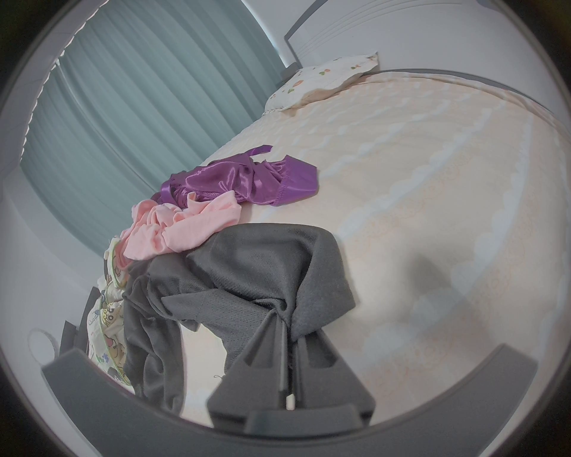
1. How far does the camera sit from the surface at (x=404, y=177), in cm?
The depth is 10.9 cm.
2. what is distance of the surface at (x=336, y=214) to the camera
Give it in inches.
Roughly 4.9 in.
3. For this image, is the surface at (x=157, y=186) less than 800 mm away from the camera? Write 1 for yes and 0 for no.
0
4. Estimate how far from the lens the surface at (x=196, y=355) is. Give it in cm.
It's roughly 10.4 cm from the lens.
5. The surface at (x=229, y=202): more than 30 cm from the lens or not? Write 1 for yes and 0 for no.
0
